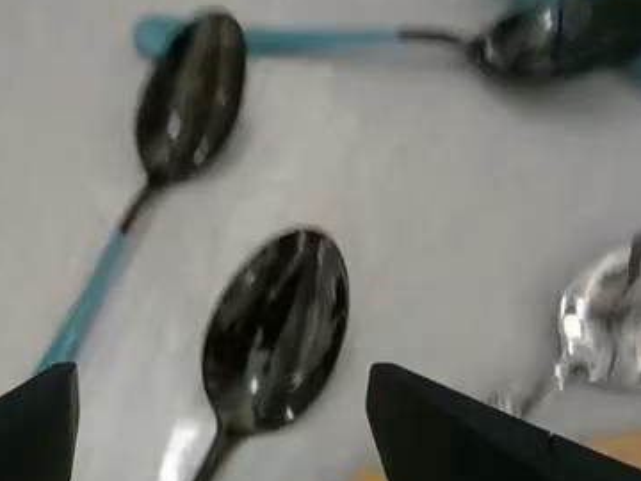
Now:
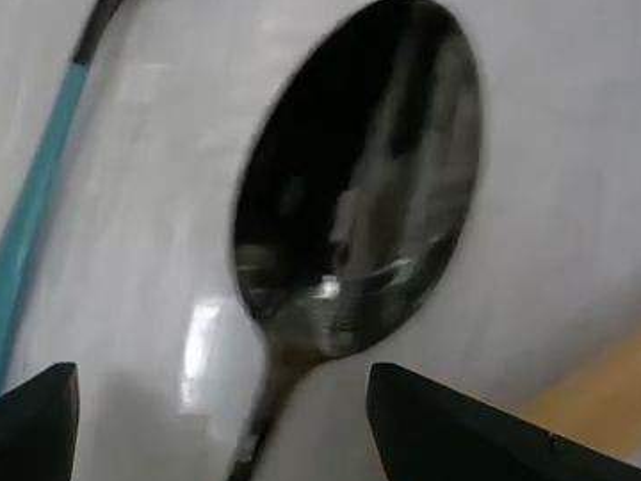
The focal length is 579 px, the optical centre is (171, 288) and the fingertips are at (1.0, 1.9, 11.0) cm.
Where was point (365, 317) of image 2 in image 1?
[276, 409]
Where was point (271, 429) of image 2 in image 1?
[214, 475]
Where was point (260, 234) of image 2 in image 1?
[220, 352]
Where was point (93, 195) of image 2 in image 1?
[117, 316]
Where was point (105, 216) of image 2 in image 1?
[124, 331]
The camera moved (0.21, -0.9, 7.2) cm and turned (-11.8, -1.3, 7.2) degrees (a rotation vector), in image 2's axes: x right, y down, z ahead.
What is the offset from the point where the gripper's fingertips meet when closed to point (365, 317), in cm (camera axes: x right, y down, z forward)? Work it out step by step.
In image 1: (276, 409)
Lens distortion: small
Corrected for the turn = (276, 409) rotated by (11.8, 1.3, -7.2) degrees = (294, 274)
Shift in x = 294 - 365 = -71 px
Pixels from centre = 294 - 171 = 123 px
Depth = (focal length * move right - pixels from centre * move ahead) / shift = (579 * 0.21 - 123 * 7.2) / (-71) = (121.59 - 885.6) / (-71) = -764.01 / (-71) = 10.8 cm
Right of the camera = (x - centre x) * depth / focal length = (365 - 171) * 10.8 / 579 = 3.6 cm
Down from the camera = (y - centre y) * depth / focal length = (317 - 288) * 10.8 / 579 = 0.5 cm
Offset = (right, down, depth) - fingertips = (3.6, 0.5, 10.8) - (1.0, 1.9, 11.0) = (2.6, -1.4, -0.2) cm
Between the fingers? maybe
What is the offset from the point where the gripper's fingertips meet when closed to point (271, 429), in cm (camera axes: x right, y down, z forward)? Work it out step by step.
In image 1: (214, 475)
Lens distortion: small
Corrected for the turn = (214, 475) rotated by (11.8, 1.3, -7.2) degrees = (240, 343)
Shift in y = 343 - 429 = -86 px
Pixels from centre = 343 - 288 = 55 px
Depth = (focal length * move down - pixels from centre * move ahead) / shift = (579 * (-0.9) - 55 * 7.2) / (-86) = (-521.1 - 396) / (-86) = -917.1 / (-86) = 10.7 cm
Right of the camera = (x - centre x) * depth / focal length = (271 - 171) * 10.7 / 579 = 1.8 cm
Down from the camera = (y - centre y) * depth / focal length = (429 - 288) * 10.7 / 579 = 2.6 cm
Offset = (right, down, depth) - fingertips = (1.8, 2.6, 10.7) - (1.0, 1.9, 11.0) = (0.8, 0.7, -0.3) cm
Between the fingers? yes
